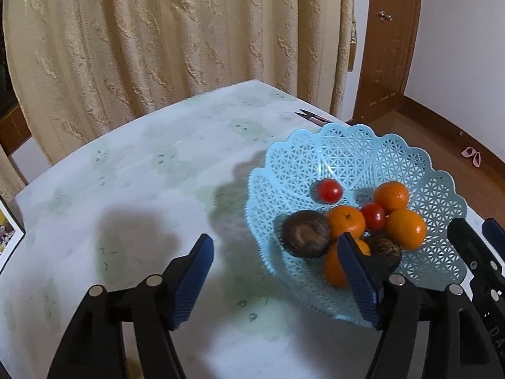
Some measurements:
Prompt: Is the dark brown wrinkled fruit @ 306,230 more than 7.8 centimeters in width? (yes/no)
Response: No

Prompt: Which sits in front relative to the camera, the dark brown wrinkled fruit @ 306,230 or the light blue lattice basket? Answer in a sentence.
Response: For the dark brown wrinkled fruit @ 306,230 versus the light blue lattice basket, closer to the camera is the dark brown wrinkled fruit.

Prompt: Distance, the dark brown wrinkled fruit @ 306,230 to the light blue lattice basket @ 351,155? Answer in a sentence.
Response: As the crow flies, the dark brown wrinkled fruit @ 306,230 to the light blue lattice basket @ 351,155 is 12.7 centimeters.

